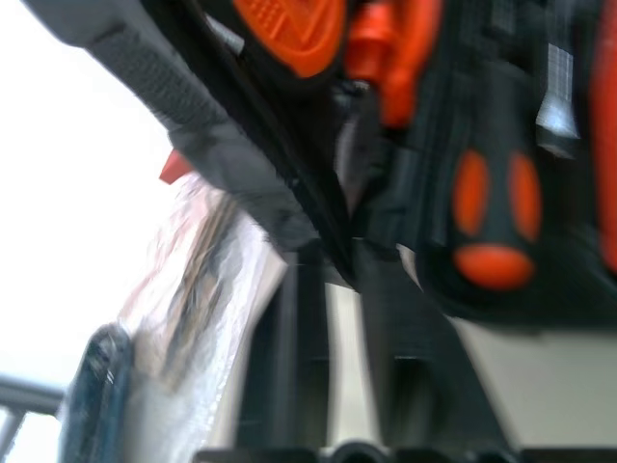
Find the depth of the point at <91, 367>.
32.9 centimeters
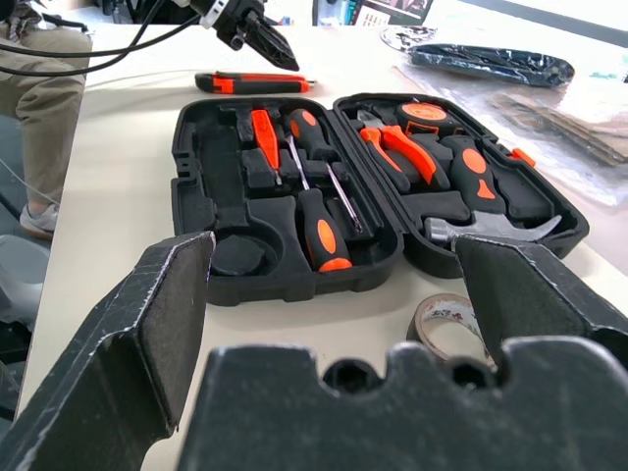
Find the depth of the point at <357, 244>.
26.9 centimeters
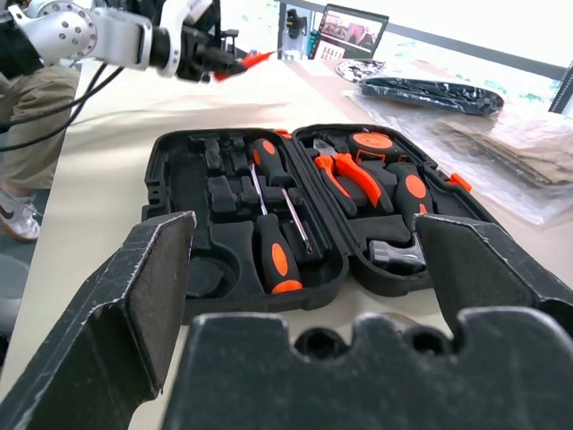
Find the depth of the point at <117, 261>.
6.5 centimeters
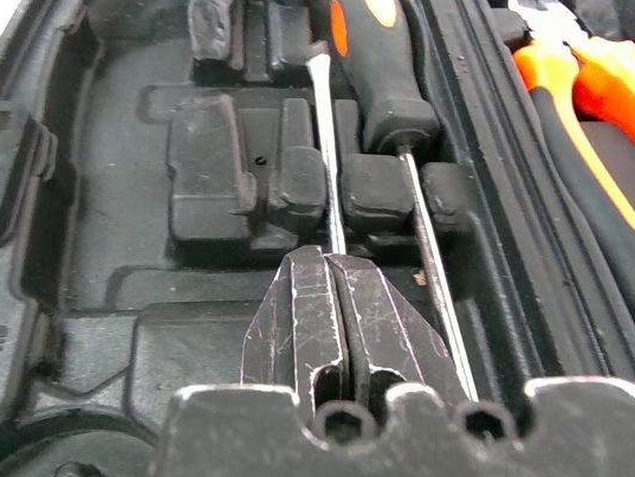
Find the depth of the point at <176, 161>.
13.0 centimeters
